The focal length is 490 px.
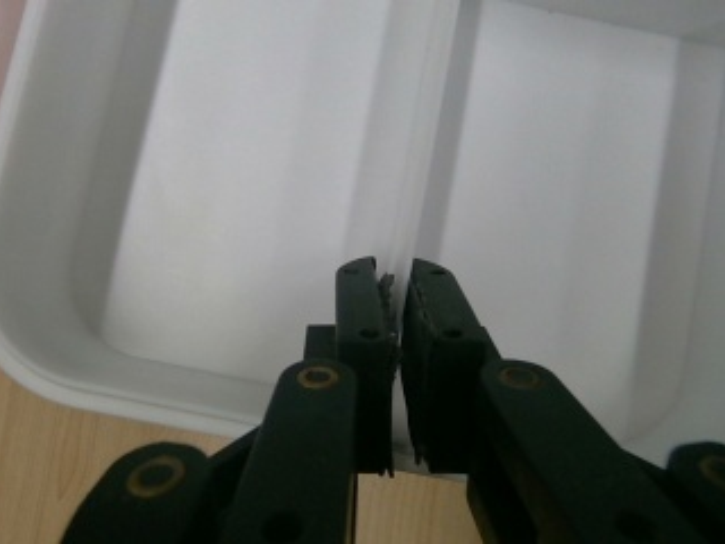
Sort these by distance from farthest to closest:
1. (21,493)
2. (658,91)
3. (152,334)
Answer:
(21,493) → (658,91) → (152,334)

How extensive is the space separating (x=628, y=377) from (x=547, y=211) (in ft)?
0.249

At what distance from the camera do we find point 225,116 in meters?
0.205

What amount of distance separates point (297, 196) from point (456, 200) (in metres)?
0.066

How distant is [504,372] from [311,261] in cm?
13.3

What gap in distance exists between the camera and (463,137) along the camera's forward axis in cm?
20.9

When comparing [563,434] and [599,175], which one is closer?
[563,434]

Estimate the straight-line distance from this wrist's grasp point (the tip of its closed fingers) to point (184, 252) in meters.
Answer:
0.116

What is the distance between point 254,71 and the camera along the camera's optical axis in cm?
20.7

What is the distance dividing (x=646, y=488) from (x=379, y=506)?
0.268 m

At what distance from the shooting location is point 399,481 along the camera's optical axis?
29.5 cm

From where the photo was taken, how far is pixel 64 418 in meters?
0.309

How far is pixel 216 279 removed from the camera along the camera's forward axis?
198mm

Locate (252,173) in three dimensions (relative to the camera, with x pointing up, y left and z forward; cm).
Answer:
(4.1, 4.6, 20.3)

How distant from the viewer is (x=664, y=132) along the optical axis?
21.4 centimetres

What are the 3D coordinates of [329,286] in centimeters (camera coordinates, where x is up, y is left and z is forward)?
(-0.6, 1.4, 19.9)

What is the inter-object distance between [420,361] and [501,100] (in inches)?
6.30

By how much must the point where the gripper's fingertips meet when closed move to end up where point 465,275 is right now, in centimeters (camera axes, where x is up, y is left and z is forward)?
(0.6, -3.8, 9.1)

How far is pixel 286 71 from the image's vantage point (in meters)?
0.208

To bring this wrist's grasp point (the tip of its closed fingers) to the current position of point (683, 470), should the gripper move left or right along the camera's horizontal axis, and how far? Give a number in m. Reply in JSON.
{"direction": "right", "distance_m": 0.035}

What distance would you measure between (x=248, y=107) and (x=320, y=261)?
2.86 inches

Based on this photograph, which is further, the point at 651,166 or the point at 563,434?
the point at 651,166

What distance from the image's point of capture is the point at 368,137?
20.6 centimetres

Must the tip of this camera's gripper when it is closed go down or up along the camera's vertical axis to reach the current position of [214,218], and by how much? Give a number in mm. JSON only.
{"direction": "up", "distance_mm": 30}

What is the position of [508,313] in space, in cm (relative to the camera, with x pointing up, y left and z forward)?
(-1.7, -6.0, 20.5)

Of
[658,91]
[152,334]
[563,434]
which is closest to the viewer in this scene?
[563,434]
